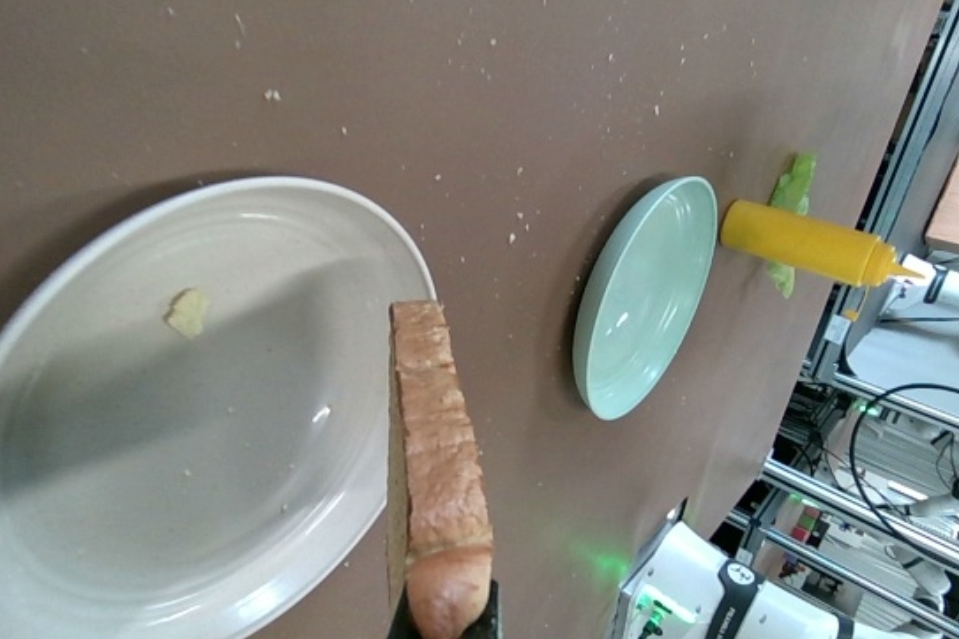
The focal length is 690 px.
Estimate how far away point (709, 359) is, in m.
0.836
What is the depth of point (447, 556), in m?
0.137
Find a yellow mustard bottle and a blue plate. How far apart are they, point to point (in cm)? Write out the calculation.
Yellow mustard bottle: pixel (852, 256), depth ≈ 61.3 cm
Blue plate: pixel (645, 290), depth ≈ 56.4 cm
Difference across the image ≈ 20.2 cm
Depth difference = 61.3 − 56.4 = 4.9 cm
Straight-line distance = √(difference across the image² + depth difference²) = √(20.2² + 4.9²) = 20.8 cm
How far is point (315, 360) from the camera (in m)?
0.292
